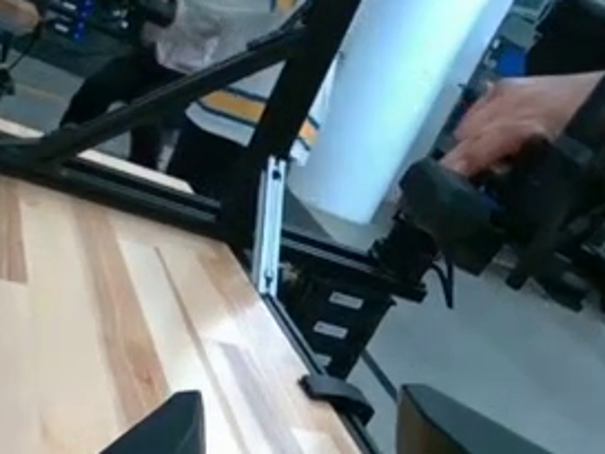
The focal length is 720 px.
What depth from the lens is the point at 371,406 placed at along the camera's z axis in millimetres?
565

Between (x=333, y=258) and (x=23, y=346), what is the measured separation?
500 mm

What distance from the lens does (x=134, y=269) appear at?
2.073ft

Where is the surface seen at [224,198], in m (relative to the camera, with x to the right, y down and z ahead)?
(-0.089, -0.031, 0.808)

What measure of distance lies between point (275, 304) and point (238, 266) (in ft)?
0.259

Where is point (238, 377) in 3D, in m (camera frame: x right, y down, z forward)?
(-0.049, 0.114, 0.531)

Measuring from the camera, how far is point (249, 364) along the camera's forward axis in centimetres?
56.3

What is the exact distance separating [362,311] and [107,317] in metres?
0.456

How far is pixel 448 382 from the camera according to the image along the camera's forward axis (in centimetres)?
322.7

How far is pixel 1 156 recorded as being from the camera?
2.282 feet

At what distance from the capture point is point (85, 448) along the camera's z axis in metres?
0.373

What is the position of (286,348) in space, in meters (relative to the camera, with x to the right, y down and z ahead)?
(-0.015, 0.108, 0.627)

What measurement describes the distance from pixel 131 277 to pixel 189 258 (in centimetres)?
11.9

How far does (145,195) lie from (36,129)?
0.154 m

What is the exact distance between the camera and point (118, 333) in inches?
20.06

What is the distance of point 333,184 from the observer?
503.7 cm

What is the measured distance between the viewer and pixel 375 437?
0.543 m

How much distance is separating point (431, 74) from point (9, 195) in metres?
4.506
